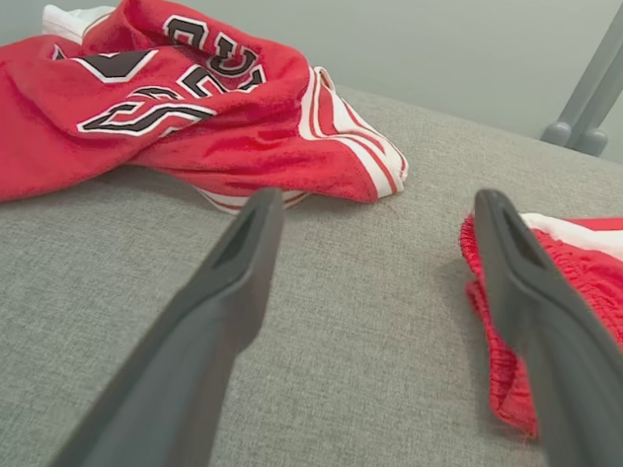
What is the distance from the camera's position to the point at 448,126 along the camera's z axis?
0.365 metres

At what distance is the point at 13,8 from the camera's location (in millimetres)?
650

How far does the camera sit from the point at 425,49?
0.604 metres

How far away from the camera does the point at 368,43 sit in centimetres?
61.1

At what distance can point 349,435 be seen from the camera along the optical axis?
0.187 meters

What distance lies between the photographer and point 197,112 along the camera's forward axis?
8.96 inches

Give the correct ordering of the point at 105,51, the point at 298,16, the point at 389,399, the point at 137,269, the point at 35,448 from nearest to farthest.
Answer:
the point at 35,448 → the point at 389,399 → the point at 137,269 → the point at 105,51 → the point at 298,16

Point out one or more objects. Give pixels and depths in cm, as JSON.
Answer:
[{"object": "jersey", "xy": [78, 105], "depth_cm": 24.1}]

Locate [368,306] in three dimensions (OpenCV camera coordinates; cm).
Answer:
(2.7, 3.3, 22.3)

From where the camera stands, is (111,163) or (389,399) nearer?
(389,399)

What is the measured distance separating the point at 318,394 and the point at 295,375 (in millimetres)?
11

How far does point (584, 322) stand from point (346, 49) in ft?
1.997

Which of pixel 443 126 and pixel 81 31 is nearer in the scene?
pixel 81 31

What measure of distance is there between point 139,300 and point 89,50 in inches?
6.18

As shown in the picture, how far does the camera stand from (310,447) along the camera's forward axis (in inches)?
7.16

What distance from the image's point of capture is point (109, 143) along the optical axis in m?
0.232

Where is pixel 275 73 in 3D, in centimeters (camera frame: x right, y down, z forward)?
(-1.9, -8.6, 25.2)

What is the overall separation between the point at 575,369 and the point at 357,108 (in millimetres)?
311
